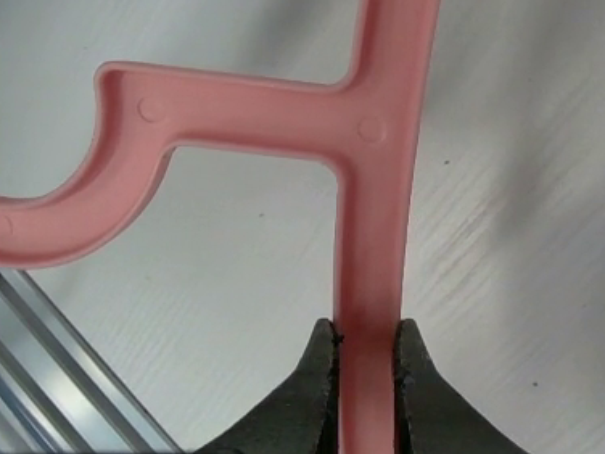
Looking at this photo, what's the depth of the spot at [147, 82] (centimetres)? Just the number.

13.4

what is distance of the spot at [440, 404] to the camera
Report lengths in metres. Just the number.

0.092

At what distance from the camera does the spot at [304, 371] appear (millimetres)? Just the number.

110

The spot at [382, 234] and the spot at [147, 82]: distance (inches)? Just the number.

2.3

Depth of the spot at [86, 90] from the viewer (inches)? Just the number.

11.7

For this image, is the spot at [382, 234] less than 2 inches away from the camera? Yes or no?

No.

